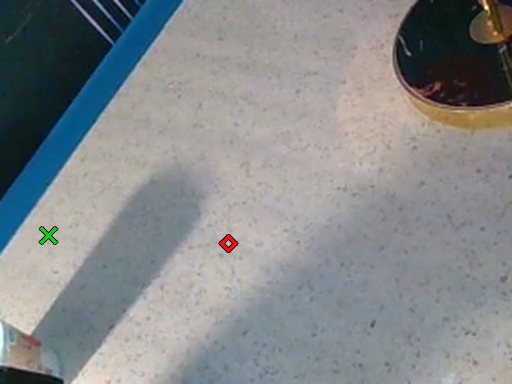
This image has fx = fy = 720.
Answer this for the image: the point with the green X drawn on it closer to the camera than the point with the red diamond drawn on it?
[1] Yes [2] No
2

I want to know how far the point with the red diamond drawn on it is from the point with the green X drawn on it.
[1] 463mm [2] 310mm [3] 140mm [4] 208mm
4

